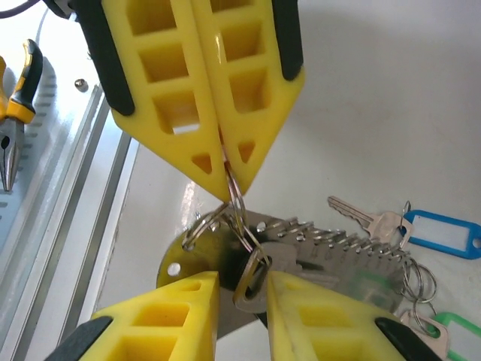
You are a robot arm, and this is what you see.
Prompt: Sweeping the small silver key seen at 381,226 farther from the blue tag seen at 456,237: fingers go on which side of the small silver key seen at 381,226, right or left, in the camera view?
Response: Right

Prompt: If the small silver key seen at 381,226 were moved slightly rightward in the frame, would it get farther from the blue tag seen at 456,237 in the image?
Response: No

